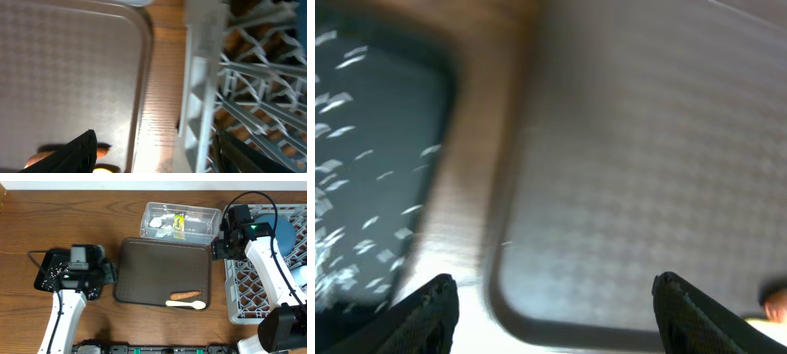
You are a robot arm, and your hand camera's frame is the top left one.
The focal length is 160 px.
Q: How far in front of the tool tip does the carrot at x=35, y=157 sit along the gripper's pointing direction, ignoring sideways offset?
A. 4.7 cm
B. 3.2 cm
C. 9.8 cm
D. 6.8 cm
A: C
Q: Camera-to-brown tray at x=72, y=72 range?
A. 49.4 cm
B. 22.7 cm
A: B
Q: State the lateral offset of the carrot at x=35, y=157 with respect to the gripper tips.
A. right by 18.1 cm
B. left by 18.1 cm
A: B
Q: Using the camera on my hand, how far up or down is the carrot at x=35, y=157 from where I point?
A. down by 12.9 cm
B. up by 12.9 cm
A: A
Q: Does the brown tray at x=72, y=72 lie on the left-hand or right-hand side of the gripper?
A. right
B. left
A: B
